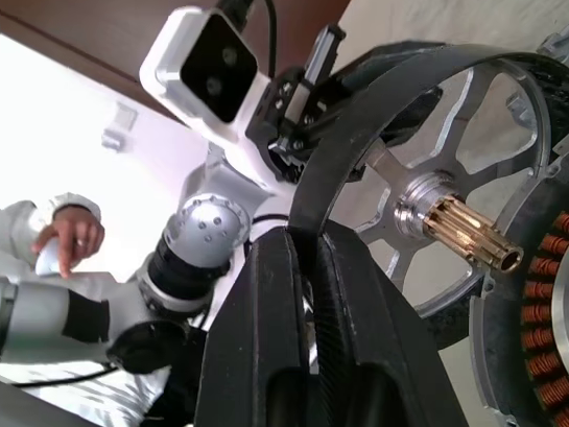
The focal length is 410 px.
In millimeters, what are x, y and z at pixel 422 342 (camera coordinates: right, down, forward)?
(21, 20, 64)

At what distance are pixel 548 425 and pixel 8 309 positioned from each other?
0.323 metres

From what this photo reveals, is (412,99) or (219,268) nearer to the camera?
(412,99)

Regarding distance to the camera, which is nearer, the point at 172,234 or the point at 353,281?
the point at 353,281

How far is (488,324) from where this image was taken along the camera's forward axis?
0.441ft

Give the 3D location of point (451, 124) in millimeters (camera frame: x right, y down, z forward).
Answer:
(47, -25, 118)

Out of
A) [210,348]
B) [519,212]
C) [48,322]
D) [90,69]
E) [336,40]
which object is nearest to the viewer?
[210,348]

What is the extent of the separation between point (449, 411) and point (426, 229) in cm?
6.4

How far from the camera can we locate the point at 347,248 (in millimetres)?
78

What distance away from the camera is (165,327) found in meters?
0.334

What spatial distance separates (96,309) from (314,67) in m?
0.256

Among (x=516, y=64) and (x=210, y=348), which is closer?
(x=210, y=348)

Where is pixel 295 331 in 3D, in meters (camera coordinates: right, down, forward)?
(0.002, 0.018, 0.063)

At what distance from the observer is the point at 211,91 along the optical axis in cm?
17.0

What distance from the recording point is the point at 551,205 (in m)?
0.128

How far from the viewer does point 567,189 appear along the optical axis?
0.413 ft

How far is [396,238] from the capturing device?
12.4 cm

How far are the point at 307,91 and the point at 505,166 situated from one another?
90mm

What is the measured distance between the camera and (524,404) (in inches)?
5.20

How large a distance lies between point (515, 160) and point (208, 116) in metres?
0.115

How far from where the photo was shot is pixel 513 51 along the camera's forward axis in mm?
104

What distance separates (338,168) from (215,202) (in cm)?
20.1

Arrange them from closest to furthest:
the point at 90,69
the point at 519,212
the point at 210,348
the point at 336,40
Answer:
1. the point at 210,348
2. the point at 519,212
3. the point at 336,40
4. the point at 90,69
